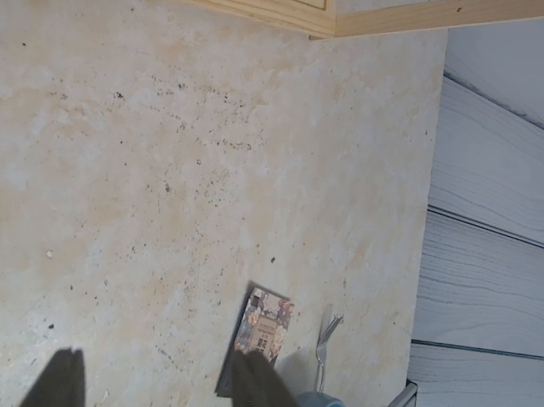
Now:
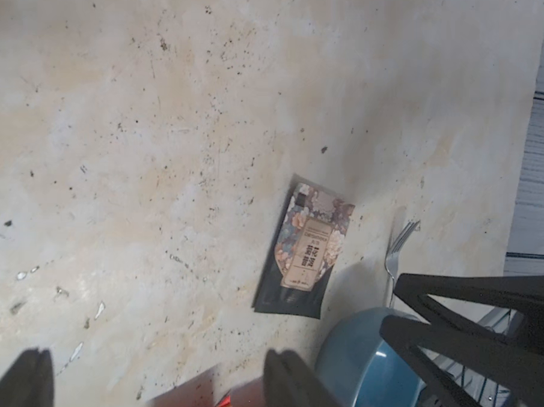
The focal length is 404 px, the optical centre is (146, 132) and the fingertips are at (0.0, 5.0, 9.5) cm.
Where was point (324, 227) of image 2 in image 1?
[272, 323]
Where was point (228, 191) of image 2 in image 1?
[203, 295]
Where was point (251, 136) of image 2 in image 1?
[222, 252]
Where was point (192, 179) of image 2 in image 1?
[178, 287]
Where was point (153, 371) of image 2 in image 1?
out of view
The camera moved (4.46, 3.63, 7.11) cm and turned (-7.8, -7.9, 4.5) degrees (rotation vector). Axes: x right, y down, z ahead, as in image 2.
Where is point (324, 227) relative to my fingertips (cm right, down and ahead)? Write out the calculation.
In image 1: (272, 323)
Lens distortion: small, but non-square pixels can throw off triangulation
Depth ≈ 29.5 cm
Right of the camera ≈ 12.9 cm
Down from the camera ≈ 6.4 cm
Offset = (right, down, depth) − fingertips = (12.9, 6.4, 29.5) − (0.0, 5.0, 9.5) = (12.9, 1.4, 20.0) cm
Would closing now pinch that exact spot? no
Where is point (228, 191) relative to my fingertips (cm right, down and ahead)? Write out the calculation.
In image 1: (203, 295)
Lens distortion: small, but non-square pixels can throw off triangulation
Depth ≈ 24.2 cm
Right of the camera ≈ 4.9 cm
Down from the camera ≈ 3.3 cm
Offset = (right, down, depth) − fingertips = (4.9, 3.3, 24.2) − (0.0, 5.0, 9.5) = (4.9, -1.7, 14.7) cm
Would closing now pinch that exact spot? no
